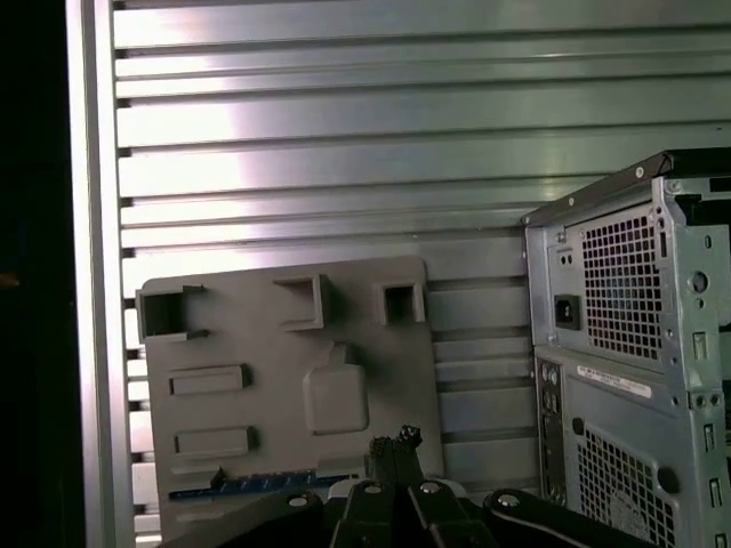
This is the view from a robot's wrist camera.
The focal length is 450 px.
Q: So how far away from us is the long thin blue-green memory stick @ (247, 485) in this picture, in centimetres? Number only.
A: 32.4
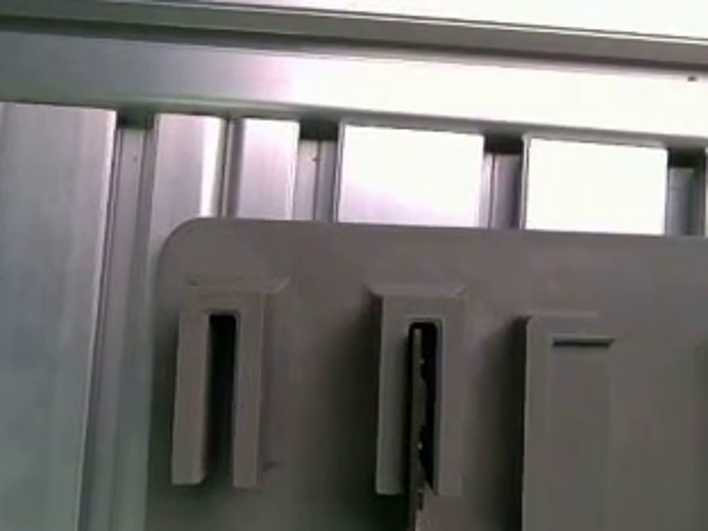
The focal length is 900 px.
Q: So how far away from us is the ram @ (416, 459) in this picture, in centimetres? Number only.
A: 16.2
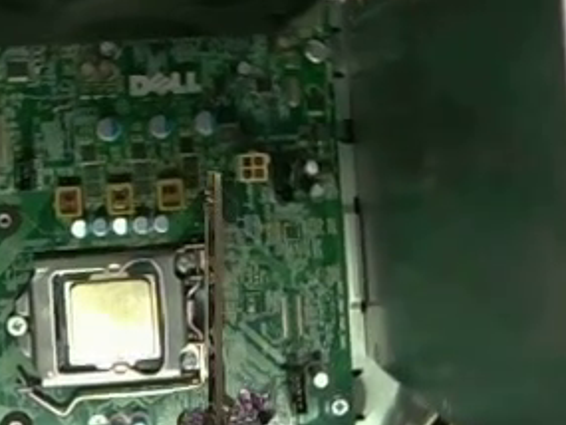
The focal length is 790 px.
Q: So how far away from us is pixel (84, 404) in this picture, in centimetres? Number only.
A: 28.7
